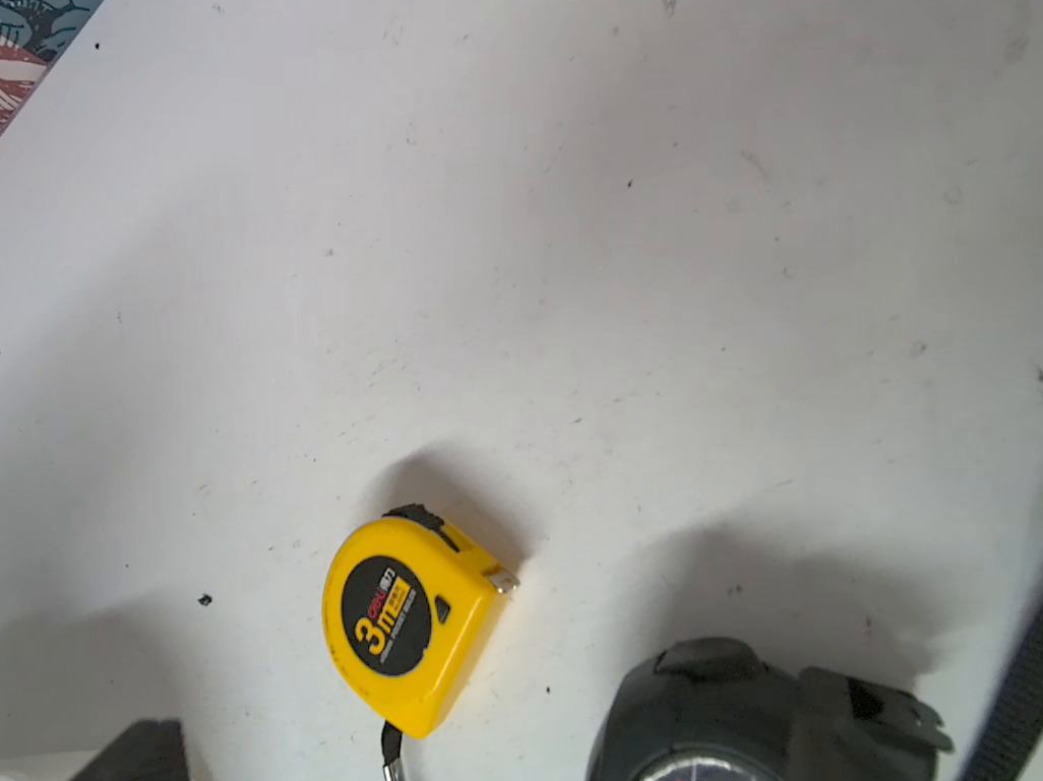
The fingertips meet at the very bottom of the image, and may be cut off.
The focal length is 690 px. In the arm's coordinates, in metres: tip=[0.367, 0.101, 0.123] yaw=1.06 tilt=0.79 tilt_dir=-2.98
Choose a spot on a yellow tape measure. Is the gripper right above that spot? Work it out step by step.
Yellow tape measure: pixel (408, 615)
Going straight down, the gripper lands at: (703, 609)
Offset right in the image ≈ -0.084 m
Offset up in the image ≈ -0.008 m
Image right, in the arm's axes = (cos(yaw), sin(yaw)) = (cos(1.06), sin(1.06)) = (0.489, 0.872)
Image up, in the arm's axes = (-sin(yaw), cos(yaw)) = (-0.872, 0.489)
Move = offset right * image right + offset up * image up = -0.084 * (0.489, 0.872) + (-0.008) * (-0.872, 0.489) = (-0.034, -0.077) m
New position = tip + move = (0.367, 0.101) + (-0.034, -0.077) = (0.333, 0.024) m
Length of the move = sqrt((-0.034)^2 + (-0.077)^2) = 0.084 m
Lined up (within 0.02 m)? 0.084 >= 0.02, so no
